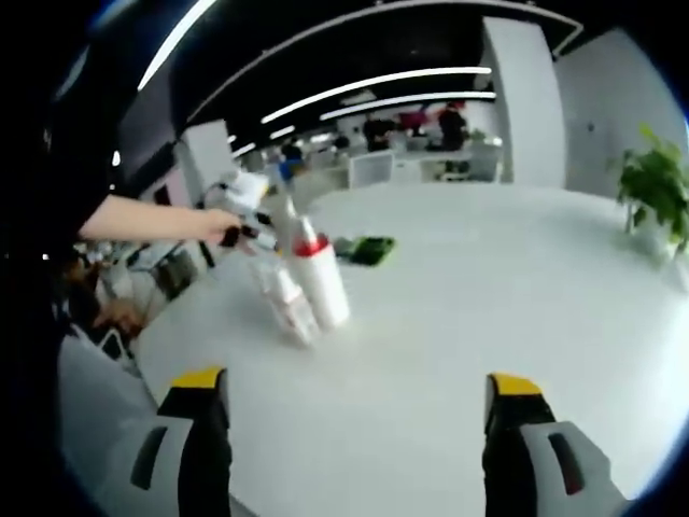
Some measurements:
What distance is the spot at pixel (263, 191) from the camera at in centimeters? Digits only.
34.2
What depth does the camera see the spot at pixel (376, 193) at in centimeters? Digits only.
97.3
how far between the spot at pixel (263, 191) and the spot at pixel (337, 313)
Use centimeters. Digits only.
23.5
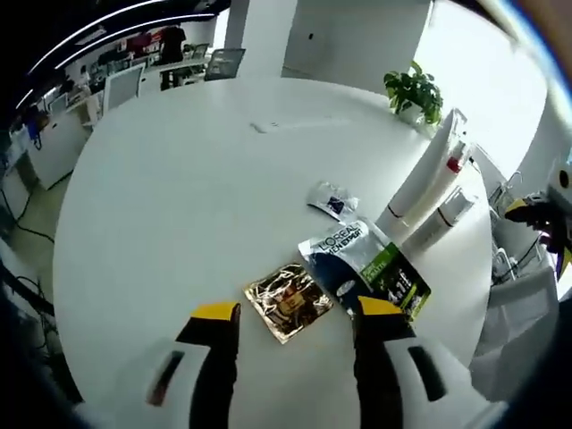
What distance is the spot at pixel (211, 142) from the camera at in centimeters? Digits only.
30.3
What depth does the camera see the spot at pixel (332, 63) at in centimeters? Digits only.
217.0
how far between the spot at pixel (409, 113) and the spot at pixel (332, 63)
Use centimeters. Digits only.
234.4
